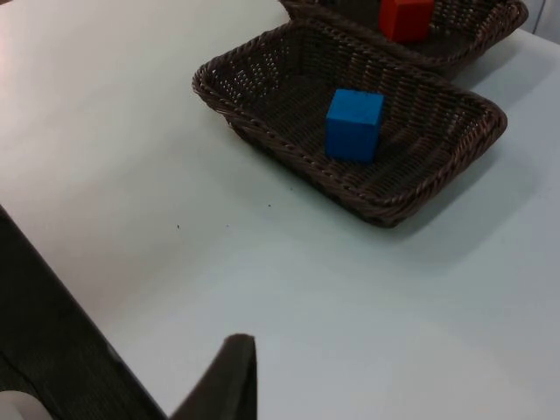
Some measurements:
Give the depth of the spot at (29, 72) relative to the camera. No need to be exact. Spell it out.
seventy centimetres

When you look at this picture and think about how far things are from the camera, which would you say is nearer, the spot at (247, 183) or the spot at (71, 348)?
the spot at (247, 183)

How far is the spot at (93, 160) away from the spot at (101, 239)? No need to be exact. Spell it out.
twelve centimetres

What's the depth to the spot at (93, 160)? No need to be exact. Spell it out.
fifty-eight centimetres

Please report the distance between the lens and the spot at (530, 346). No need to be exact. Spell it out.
forty-two centimetres

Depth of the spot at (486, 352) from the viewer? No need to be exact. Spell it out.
forty-two centimetres

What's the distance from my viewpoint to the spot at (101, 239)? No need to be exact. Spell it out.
fifty-one centimetres

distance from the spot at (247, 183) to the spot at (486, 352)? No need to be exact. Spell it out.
twenty-eight centimetres

